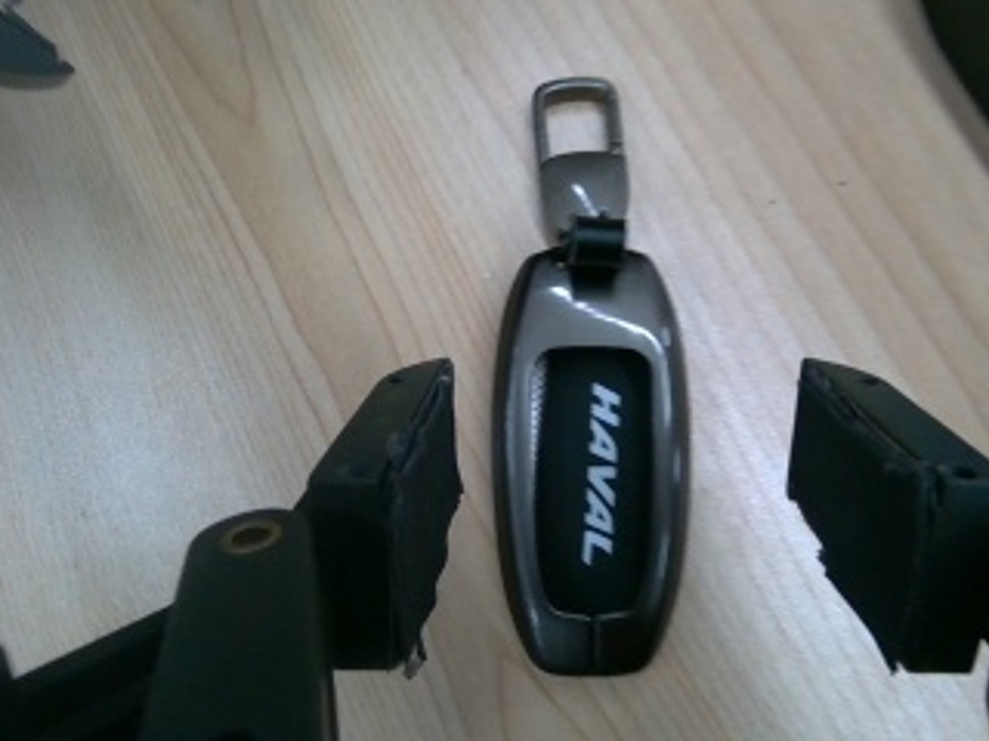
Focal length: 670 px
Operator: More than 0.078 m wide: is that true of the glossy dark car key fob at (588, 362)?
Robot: no
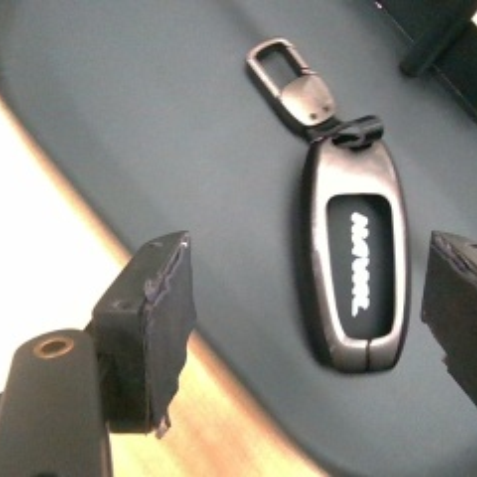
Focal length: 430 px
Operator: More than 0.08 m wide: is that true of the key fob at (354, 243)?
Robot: no
